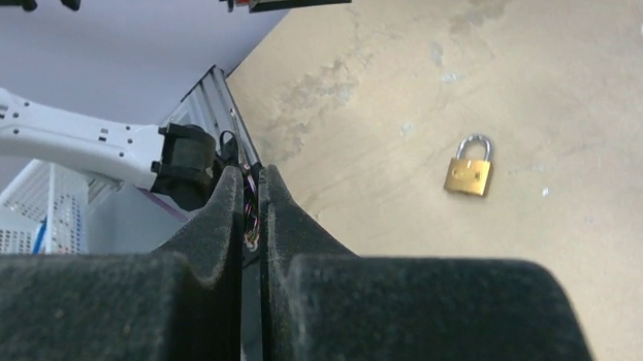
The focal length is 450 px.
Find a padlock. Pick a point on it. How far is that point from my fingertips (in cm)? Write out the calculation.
Where the fingertips would meet: pixel (252, 173), depth ~ 15.0 cm
Padlock: pixel (469, 174), depth ~ 40.3 cm
Forward = object depth - fingertip depth = 40.3 - 15.0 = 25.3 cm
Right of the fingertips ~ 19.3 cm
Down from the fingertips ~ 2.7 cm
Distance = sqrt(forward**2 + right**2 + down**2) = sqrt(25.3**2 + 19.3**2 + 2.7**2) = 31.9 cm
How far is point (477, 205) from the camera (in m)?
0.397
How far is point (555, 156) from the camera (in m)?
0.370
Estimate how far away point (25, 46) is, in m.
0.699
